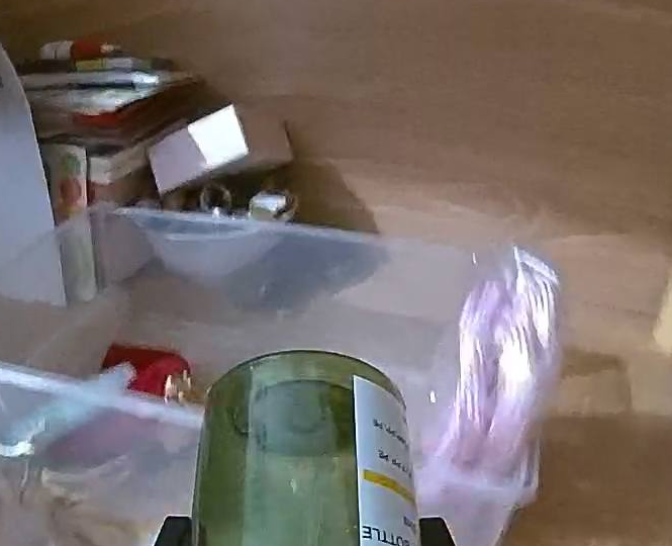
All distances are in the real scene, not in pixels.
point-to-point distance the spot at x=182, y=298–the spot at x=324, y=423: 11.3 inches
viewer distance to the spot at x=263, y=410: 4.1 inches
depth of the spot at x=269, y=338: 14.4 inches
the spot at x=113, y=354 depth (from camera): 12.5 inches
